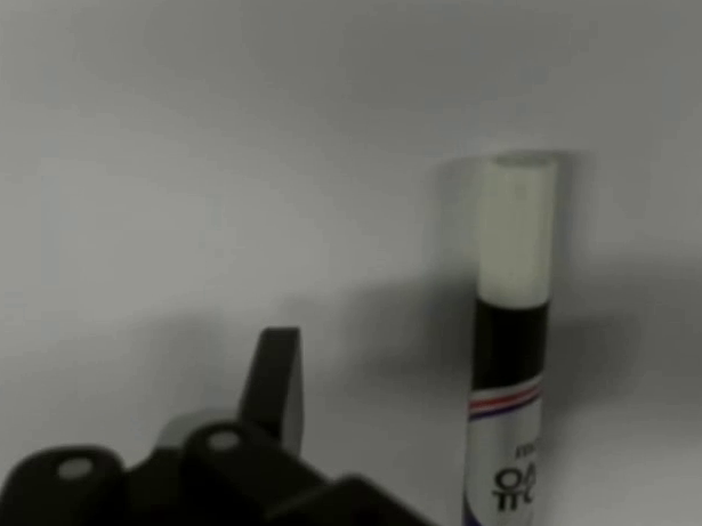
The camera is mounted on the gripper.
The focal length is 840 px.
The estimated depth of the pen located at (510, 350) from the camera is 17.0 cm.
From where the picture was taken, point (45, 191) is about 17.0 cm away.
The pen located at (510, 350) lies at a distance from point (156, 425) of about 8.0 cm.
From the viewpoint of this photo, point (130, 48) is 16.0 cm away.
